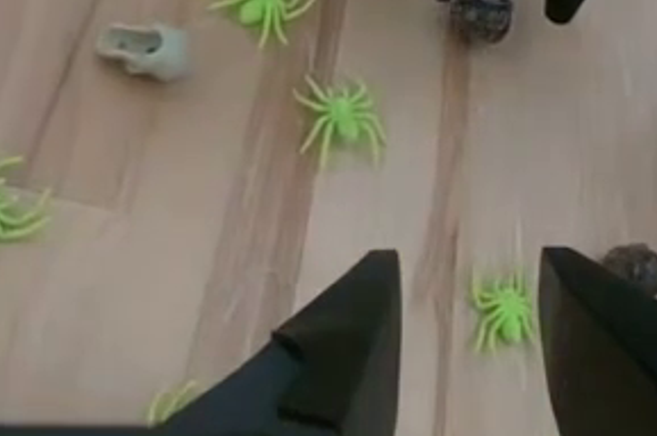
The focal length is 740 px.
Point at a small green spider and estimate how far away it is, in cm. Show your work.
Position in the image: (501, 294)
Edge pixels: (499, 277), (506, 342)
Size in the image = sqrt((506 - 499)^2 + (342 - 277)^2) = 65 px
True size: about 2.0 cm
Distance from the camera = focal length * true size / size in the image = 740 * 2.0 / 65 = 22.8 cm
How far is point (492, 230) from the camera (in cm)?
23.5
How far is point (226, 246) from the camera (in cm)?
19.6
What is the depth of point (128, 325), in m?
0.18
